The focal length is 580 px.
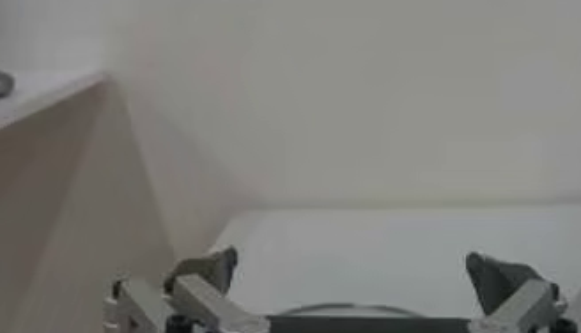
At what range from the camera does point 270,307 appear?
59.0cm

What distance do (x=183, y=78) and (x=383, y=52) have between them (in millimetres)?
270

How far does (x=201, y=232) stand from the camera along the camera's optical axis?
86.2cm

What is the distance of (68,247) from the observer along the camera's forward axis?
932 millimetres

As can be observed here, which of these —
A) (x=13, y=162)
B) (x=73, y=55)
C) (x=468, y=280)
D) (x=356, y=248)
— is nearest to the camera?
(x=468, y=280)

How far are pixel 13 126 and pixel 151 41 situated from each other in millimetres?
265

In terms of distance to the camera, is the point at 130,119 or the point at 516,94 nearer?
the point at 516,94

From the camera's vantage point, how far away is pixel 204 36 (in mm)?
758

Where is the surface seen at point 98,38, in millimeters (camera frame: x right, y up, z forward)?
(-259, 175, 795)

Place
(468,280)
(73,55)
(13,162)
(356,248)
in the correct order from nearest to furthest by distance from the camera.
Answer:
(468,280) → (356,248) → (73,55) → (13,162)

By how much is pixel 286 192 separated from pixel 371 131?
14.6cm

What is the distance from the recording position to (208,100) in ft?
2.582

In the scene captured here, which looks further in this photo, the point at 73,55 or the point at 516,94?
the point at 73,55

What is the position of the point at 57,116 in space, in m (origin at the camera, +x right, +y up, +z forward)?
(-0.332, 0.074, 0.854)

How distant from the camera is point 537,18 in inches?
25.73

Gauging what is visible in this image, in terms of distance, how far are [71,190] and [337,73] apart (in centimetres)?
44.3

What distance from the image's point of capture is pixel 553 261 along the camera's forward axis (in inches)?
23.32

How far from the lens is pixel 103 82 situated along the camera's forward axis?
0.816m

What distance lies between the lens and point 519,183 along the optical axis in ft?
2.364

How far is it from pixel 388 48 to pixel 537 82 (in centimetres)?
18.4

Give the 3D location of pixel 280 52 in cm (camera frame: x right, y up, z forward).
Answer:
(-1.2, 14.6, 74.0)

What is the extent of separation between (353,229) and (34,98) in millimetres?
399

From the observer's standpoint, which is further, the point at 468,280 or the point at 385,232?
the point at 385,232
